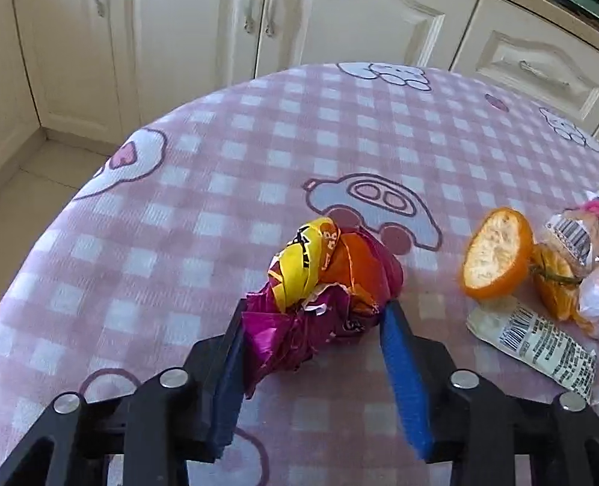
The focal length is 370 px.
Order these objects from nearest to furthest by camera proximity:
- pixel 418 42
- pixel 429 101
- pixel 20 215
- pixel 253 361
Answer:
pixel 253 361
pixel 429 101
pixel 418 42
pixel 20 215

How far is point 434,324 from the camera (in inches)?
5.60

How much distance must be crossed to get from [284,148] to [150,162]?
7.0 centimetres

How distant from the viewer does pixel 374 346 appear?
0.438 feet

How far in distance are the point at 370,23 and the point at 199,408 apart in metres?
0.733

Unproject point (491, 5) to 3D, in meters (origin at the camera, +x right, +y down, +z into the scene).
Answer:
(0.355, -0.438, 0.521)

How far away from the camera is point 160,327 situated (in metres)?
0.124

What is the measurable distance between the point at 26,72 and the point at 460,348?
1.335 meters

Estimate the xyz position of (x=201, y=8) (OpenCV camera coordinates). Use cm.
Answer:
(-21.8, -49.7, 66.1)

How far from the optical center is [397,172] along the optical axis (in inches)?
7.67

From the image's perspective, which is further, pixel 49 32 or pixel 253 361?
pixel 49 32

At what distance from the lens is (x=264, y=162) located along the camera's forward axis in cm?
18.2

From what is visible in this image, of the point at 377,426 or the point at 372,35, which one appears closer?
the point at 377,426

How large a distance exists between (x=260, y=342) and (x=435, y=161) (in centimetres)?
15.9

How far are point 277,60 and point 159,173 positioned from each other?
671mm

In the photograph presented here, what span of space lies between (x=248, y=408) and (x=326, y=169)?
121mm

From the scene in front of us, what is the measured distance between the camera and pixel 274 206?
0.166 meters

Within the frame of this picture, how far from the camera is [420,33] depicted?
2.003ft

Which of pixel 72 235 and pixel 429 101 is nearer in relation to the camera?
pixel 72 235

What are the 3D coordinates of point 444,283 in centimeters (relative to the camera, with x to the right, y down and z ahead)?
(6.4, 1.8, 15.5)

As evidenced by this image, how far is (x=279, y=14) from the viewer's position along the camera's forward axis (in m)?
0.646

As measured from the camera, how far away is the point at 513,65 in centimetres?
59.8

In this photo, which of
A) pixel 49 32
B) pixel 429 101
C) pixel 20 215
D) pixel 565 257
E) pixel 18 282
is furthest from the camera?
pixel 20 215
